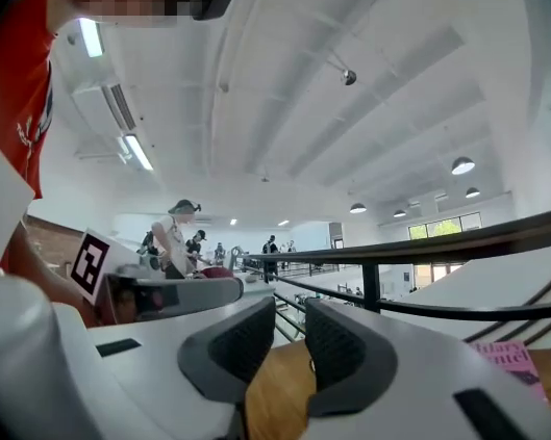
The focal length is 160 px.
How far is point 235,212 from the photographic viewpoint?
4396 mm

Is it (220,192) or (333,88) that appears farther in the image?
(220,192)

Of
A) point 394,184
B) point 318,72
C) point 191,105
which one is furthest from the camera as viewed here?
point 394,184

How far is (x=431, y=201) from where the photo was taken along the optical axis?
4.140m

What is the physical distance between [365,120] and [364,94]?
61.6cm

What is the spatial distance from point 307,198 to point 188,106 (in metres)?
4.051

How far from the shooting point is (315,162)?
13.935 feet

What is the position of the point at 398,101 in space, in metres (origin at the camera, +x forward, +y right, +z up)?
(2.055, 2.345, 2.345)

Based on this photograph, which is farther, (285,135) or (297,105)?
(285,135)

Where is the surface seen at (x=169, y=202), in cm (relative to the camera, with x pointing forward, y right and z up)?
(388.9, -288.9, 46.1)

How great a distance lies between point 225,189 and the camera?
434.0 centimetres

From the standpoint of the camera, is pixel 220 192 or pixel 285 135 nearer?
pixel 285 135

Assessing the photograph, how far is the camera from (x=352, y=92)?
2.188 metres

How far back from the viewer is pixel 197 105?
218.0 centimetres

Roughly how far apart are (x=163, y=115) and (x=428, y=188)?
26.241ft

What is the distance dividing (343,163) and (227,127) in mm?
3357

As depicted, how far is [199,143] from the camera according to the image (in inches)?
121.00

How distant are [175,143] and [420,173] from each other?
723.0cm

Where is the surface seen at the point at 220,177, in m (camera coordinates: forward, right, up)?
(4.313, -1.583, 1.203)

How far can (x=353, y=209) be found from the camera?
438.7 centimetres

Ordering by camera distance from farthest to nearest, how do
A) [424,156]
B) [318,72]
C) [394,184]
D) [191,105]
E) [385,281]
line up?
[385,281]
[394,184]
[424,156]
[191,105]
[318,72]

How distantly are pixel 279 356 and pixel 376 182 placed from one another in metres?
6.093

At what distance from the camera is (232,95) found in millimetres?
2151
